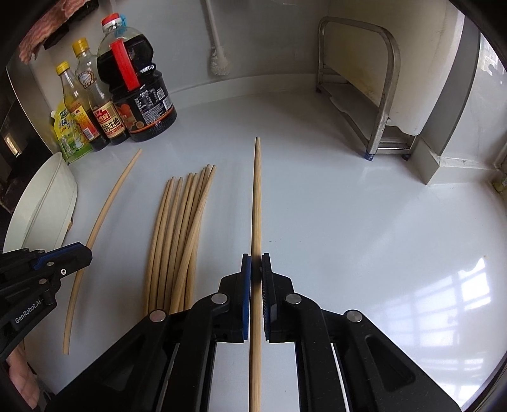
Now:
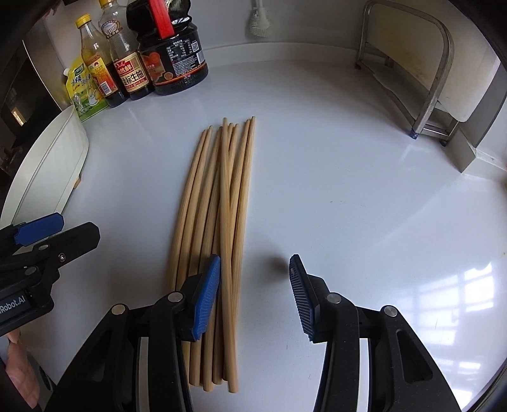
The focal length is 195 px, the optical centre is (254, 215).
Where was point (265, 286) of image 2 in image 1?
hidden
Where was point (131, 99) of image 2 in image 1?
[112, 144]
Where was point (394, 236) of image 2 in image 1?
[335, 265]
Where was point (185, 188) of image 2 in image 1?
[153, 234]
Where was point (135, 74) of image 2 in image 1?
[112, 121]
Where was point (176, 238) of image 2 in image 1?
[147, 275]
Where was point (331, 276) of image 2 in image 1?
hidden
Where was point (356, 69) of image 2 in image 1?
[317, 93]
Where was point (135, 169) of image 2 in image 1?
[116, 215]
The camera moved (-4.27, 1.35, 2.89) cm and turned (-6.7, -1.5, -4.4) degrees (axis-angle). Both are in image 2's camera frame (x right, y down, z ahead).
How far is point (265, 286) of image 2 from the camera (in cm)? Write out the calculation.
In image 1: hidden, so can't triangulate
Depth ≈ 12.4 cm
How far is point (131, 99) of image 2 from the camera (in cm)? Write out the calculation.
In image 1: (112, 144)
Lens distortion: too large to triangulate
Depth ≈ 27.8 cm
